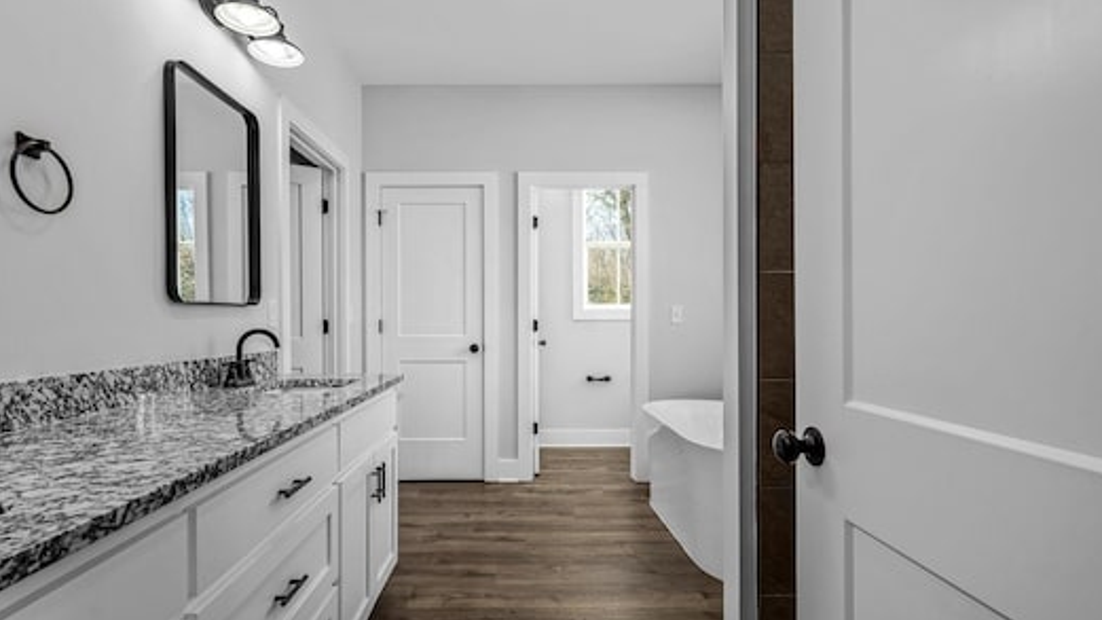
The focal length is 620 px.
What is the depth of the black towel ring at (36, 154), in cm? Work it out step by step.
Edge pixels: (41, 137), (41, 215)
Actual size ≈ 16.2 cm
Apparent size = 215 - 137 = 78 px
Distance = focal length · actual size / apparent size = 620 · 16.2 / 78 = 128.8 cm
